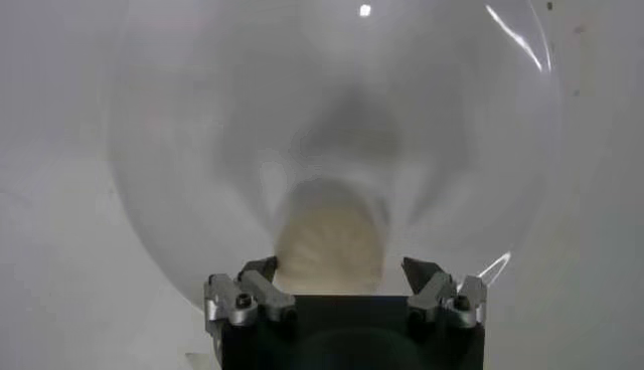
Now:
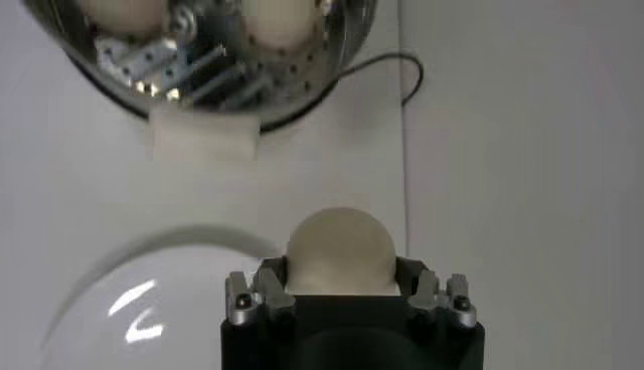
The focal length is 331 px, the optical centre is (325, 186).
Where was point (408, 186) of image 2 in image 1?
out of view
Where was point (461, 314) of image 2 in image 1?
on the gripper
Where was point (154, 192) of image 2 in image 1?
out of view
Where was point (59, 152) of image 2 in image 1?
out of view
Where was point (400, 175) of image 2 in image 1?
out of view
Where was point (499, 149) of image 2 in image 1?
out of view
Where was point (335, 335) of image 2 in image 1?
on the gripper
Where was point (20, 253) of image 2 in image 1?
out of view
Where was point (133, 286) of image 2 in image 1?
out of view
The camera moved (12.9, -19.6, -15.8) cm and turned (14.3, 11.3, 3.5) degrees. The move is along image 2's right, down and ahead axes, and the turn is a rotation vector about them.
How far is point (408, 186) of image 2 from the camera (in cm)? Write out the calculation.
Same point in image 1: out of view, so can't triangulate
Depth by eye ≈ 53.1 cm
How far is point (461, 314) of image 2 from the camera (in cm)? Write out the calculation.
Same point in image 1: it moves with the camera, so can't triangulate
Depth by eye ≈ 14.8 cm
